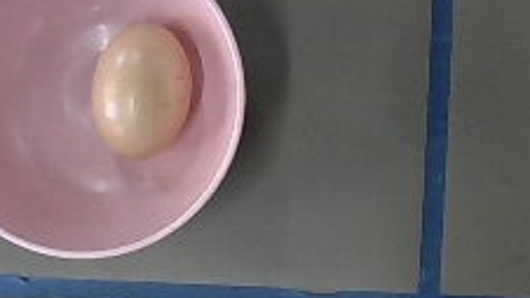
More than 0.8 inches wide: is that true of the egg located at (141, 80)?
Yes
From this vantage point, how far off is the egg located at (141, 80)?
About 459 millimeters.
